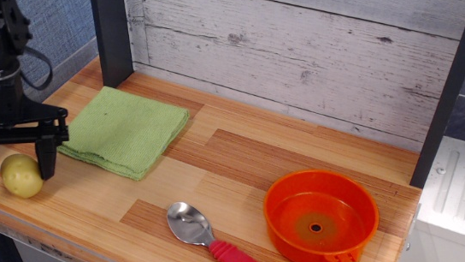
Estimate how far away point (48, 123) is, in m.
0.447
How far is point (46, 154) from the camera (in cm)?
45.1
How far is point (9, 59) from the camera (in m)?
0.398
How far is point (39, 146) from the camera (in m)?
0.445
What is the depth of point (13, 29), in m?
0.378
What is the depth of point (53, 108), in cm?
44.5
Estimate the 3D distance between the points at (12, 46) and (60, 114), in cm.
6.9
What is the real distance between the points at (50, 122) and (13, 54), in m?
0.070
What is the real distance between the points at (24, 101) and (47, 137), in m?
0.040
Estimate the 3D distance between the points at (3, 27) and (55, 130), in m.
0.100
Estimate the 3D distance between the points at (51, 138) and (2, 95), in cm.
5.4
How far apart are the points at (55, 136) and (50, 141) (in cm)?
1.1
